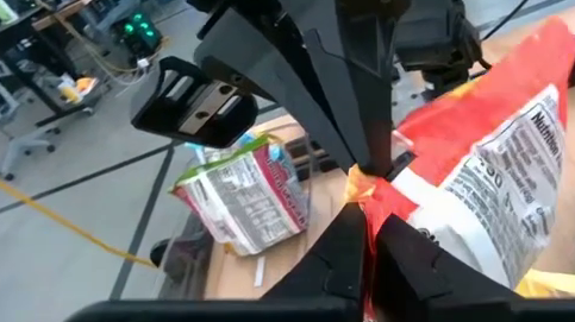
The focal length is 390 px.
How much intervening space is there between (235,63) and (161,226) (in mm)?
2101

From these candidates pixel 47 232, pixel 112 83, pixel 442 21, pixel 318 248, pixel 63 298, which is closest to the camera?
pixel 318 248

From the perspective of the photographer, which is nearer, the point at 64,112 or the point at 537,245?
the point at 537,245

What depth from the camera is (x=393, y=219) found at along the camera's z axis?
0.091 m

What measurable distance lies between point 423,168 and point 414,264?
5.3 centimetres

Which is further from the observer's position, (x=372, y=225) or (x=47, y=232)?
(x=47, y=232)

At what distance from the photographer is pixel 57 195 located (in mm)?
2928

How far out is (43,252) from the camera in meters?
2.452

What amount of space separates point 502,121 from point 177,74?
13.7 cm

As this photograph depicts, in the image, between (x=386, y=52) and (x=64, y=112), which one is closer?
(x=386, y=52)

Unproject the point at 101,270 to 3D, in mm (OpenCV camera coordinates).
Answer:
(-940, 557, 2070)

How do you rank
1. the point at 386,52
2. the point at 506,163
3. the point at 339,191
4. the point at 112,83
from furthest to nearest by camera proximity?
the point at 112,83 > the point at 339,191 > the point at 386,52 > the point at 506,163

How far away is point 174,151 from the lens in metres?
2.659

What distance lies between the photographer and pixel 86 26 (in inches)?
160.26

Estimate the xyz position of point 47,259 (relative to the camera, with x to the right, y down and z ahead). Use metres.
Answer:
(-1.380, 0.568, 2.366)

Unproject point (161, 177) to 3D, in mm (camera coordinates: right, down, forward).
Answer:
(-780, 102, 2490)

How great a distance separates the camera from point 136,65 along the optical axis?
4247 mm

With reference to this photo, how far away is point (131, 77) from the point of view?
4.140m

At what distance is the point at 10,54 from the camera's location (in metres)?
3.663

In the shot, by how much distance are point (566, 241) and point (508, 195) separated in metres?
0.281

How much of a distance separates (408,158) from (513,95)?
0.143ft

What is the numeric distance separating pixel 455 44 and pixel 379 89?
0.342 meters

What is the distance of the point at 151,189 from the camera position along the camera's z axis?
7.980ft
